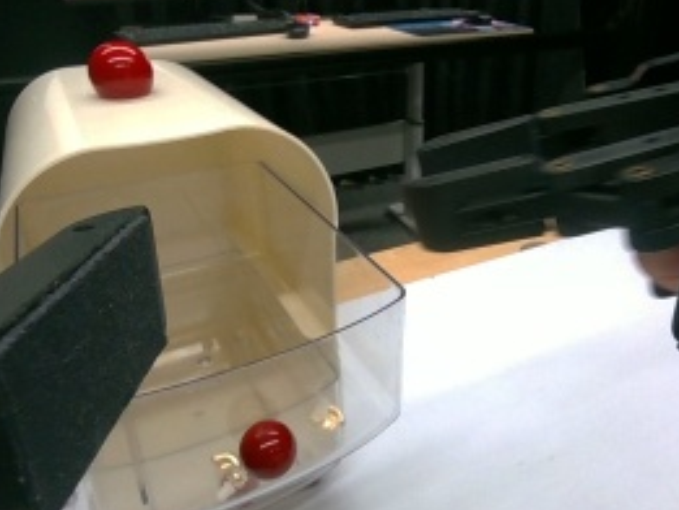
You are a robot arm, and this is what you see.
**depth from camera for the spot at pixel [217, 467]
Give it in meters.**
0.173 m.

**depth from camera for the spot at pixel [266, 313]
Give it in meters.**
0.328 m.

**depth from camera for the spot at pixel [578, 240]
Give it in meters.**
0.573 m.

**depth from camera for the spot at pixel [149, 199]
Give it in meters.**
0.344 m.

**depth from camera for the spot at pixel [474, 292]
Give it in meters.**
0.496 m.

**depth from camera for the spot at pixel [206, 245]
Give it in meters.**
0.365 m.

